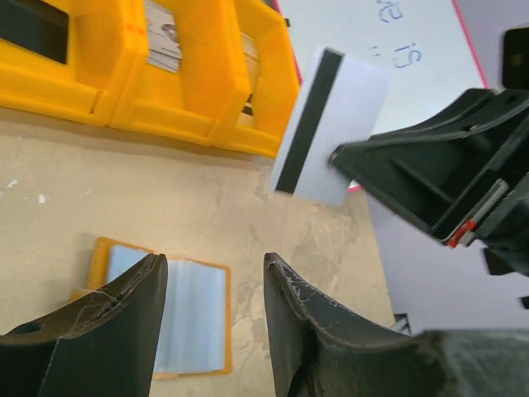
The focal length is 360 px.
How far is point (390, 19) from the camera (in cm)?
57.3
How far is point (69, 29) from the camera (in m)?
0.306
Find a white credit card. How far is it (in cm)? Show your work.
Position in the image: (342, 94)
Opposite edges: (302, 197), (355, 58)
Size in pixels = sqrt((355 - 302)**2 + (197 - 58)**2) = 149 px
True size ~ 8.4 cm
Depth = focal length * true size / size in pixels = 360 * 8.4 / 149 = 20.3 cm
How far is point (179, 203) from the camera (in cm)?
35.6
